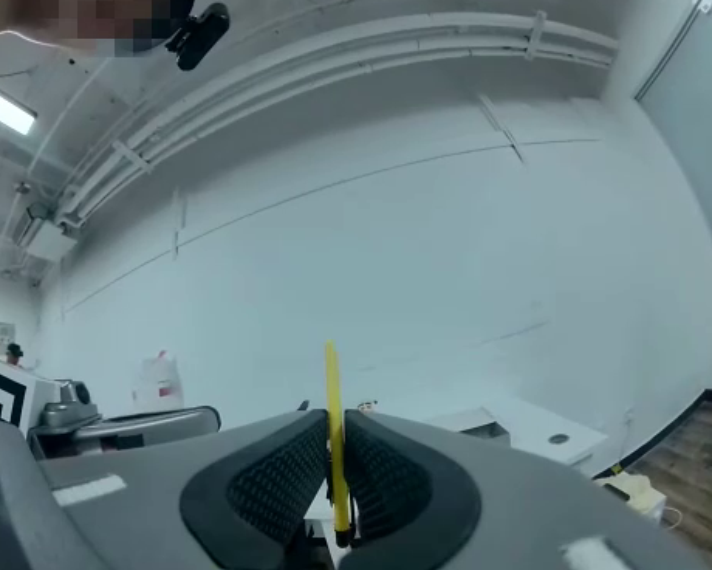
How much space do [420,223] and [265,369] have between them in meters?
1.178

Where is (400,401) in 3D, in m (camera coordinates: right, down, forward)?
(0.222, 0.565, 1.055)

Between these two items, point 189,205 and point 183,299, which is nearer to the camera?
point 183,299

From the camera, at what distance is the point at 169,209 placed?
5.384ft

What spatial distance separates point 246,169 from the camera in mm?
1597

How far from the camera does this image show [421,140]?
4.674 feet

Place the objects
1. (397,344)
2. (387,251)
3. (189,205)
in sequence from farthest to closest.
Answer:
(189,205) → (387,251) → (397,344)

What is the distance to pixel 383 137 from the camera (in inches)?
57.98

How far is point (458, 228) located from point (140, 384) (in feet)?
6.948

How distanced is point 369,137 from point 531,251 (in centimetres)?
125.1

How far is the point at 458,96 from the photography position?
1.480 m

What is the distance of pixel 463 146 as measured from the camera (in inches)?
52.21

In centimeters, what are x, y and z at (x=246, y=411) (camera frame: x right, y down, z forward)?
(-62.3, 73.3, 115.4)

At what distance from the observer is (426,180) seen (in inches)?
51.47

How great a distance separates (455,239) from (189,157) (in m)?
2.397

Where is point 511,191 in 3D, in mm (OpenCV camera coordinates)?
(918, -551, 1211)

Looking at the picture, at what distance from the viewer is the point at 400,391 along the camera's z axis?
1.067m

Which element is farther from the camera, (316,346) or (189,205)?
(189,205)

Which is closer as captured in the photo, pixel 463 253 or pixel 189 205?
pixel 463 253

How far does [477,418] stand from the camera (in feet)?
2.442

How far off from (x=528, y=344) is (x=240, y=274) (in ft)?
5.447

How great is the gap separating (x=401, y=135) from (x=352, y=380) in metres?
1.575

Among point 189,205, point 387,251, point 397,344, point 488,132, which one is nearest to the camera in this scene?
point 397,344
